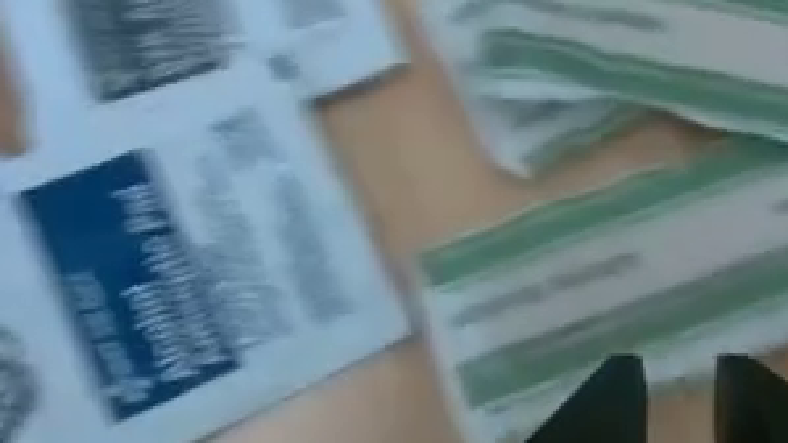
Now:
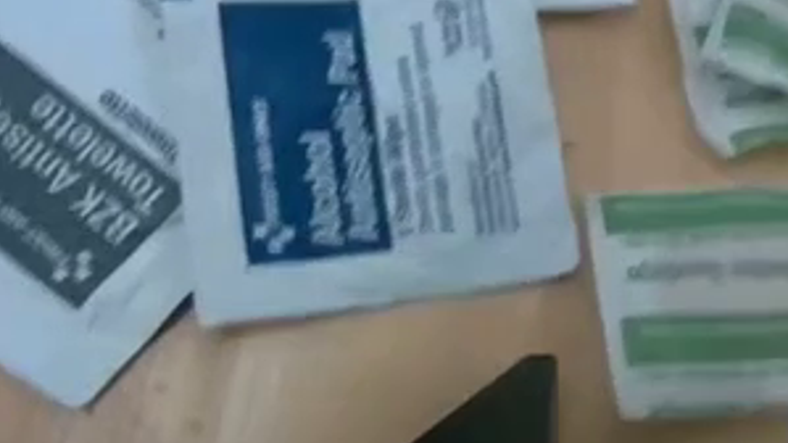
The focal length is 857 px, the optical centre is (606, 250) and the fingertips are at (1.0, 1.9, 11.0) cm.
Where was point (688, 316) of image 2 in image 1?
[519, 343]
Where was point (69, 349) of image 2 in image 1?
out of view
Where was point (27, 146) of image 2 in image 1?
out of view
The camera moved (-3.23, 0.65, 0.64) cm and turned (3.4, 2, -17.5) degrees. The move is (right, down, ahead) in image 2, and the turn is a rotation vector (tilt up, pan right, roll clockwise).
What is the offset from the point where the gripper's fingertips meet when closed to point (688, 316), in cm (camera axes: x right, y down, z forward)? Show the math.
Match in image 1: (519, 343)
Lens distortion: small
With the camera's turn undone = (519, 343) rotated by (-3.4, -2, 17.5) degrees = (456, 359)
Parallax in x = 456 - 688 = -232 px
Pixels from centre = 456 - 606 = -150 px
Depth = (focal length * move right - pixels from centre * move ahead) / parallax = (857 * (-3.23) - (-150) * 0.64) / (-232) = (-2768.11 - (-96)) / (-232) = -2672.11 / (-232) = 11.5 cm
Right of the camera = (x - centre x) * depth / focal length = (688 - 606) * 11.5 / 857 = 1.1 cm
Down from the camera = (y - centre y) * depth / focal length = (316 - 250) * 11.5 / 857 = 0.9 cm
Offset = (right, down, depth) - fingertips = (1.1, 0.9, 11.5) - (1.0, 1.9, 11.0) = (0.1, -1.0, 0.5) cm
Would the fingertips close on that exact spot? maybe
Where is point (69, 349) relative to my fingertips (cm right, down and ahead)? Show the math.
Match in image 1: out of view, so can't triangulate
Depth: about 10.3 cm
Right of the camera = (x - centre x) * depth / focal length = (69 - 606) * 10.3 / 857 = -6.5 cm
Down from the camera = (y - centre y) * depth / focal length = (349 - 250) * 10.3 / 857 = 1.2 cm
Offset = (right, down, depth) - fingertips = (-6.5, 1.2, 10.3) - (1.0, 1.9, 11.0) = (-7.5, -0.7, -0.7) cm
Would the fingertips close on that exact spot? no
